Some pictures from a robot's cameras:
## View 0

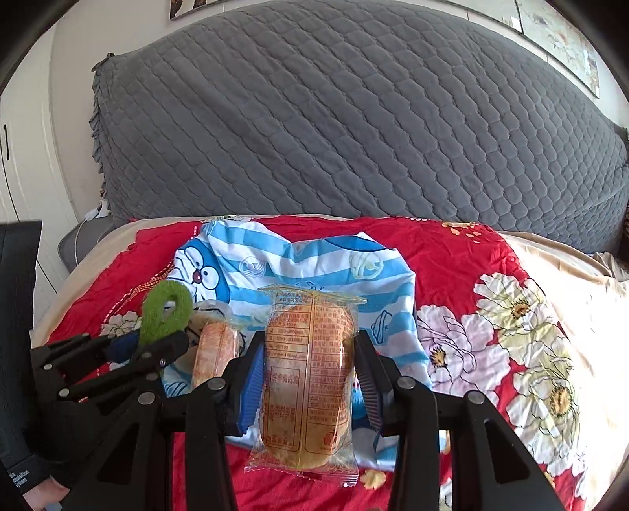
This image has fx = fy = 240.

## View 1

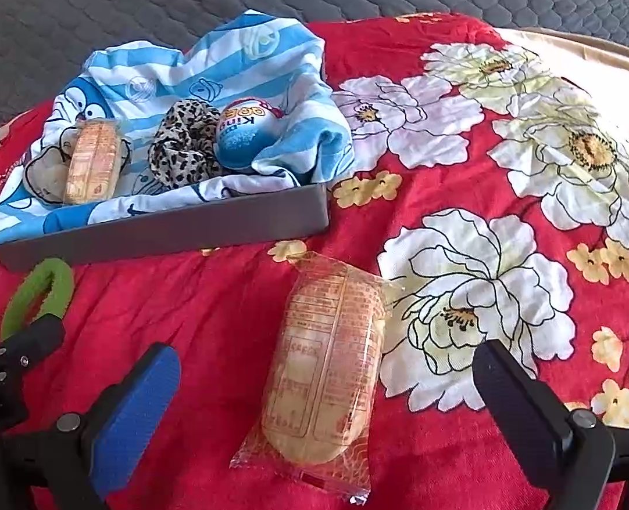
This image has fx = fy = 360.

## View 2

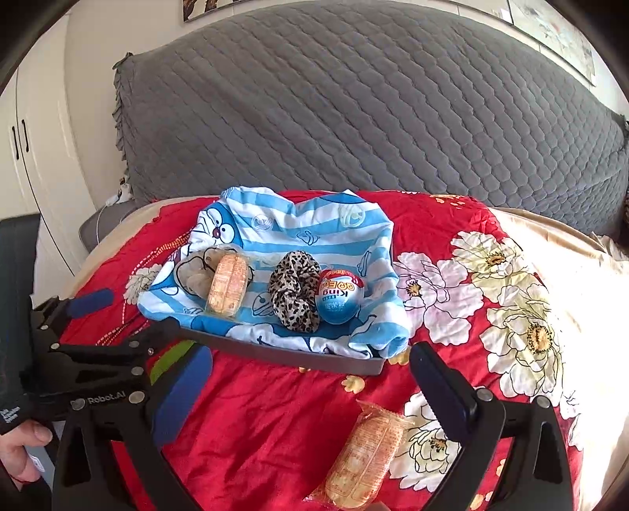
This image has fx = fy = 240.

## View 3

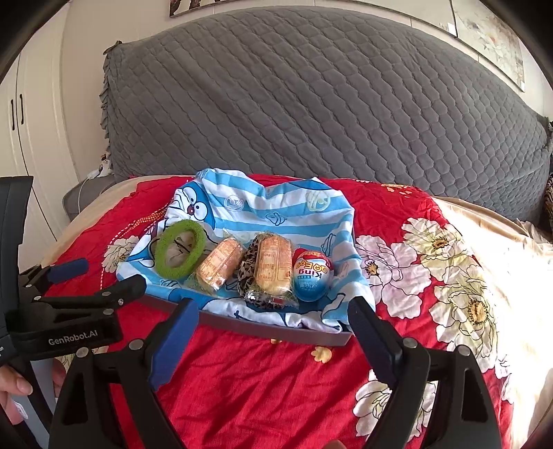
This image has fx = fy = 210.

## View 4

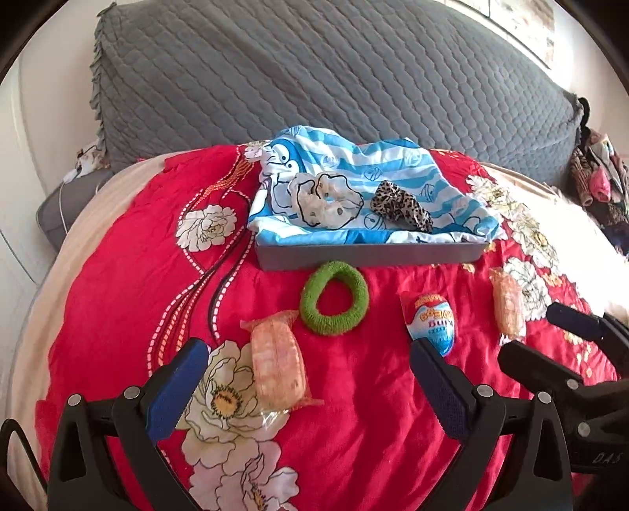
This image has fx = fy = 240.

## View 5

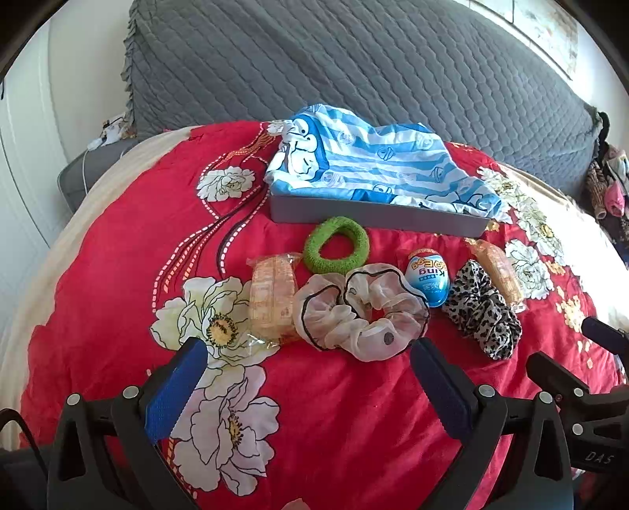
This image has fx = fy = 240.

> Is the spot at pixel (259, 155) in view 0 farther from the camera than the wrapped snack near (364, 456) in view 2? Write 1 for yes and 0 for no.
1
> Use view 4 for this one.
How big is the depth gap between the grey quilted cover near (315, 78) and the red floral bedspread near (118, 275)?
9.6 inches
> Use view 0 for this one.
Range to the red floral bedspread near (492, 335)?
8.9 inches
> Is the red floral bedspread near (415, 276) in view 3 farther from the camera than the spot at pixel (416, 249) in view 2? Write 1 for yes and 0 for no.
0
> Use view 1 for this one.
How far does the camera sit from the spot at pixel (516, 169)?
8.0 inches
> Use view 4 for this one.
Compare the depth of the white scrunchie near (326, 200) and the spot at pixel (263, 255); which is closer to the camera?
The spot at pixel (263, 255)
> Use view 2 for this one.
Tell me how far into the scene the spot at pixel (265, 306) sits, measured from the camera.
11.6 inches
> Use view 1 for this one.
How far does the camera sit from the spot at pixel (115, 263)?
8.9 inches
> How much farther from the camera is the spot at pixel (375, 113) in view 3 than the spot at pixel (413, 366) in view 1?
12.1 inches
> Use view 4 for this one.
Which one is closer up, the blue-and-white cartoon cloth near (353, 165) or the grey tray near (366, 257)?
The grey tray
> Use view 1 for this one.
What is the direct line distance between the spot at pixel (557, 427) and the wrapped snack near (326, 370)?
3.5 inches
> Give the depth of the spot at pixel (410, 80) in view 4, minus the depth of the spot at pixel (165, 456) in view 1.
13.9 inches
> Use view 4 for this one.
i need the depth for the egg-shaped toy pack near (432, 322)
7.6 inches
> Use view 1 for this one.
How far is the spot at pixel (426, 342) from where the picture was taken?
6.0 inches
